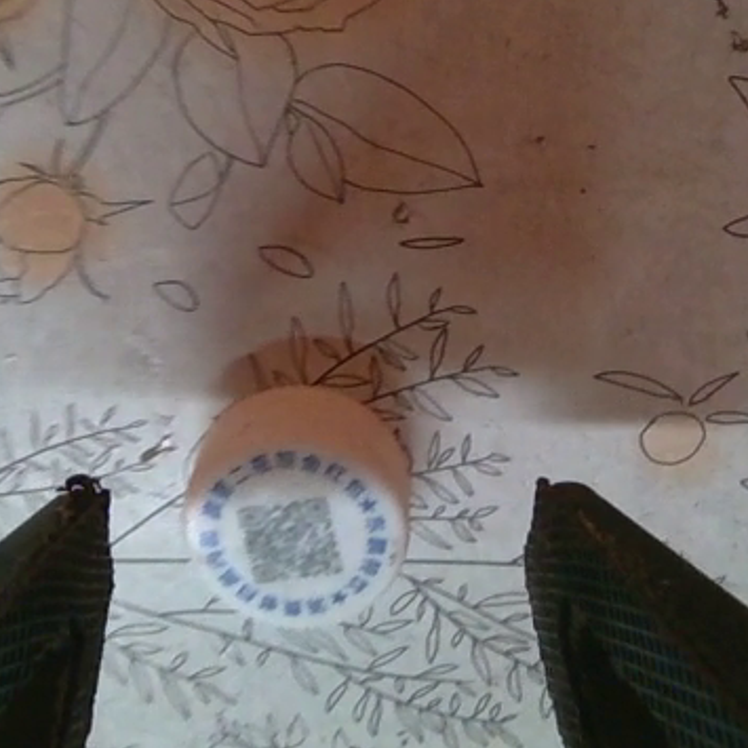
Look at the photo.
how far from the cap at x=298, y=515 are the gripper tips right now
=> 0.5 centimetres
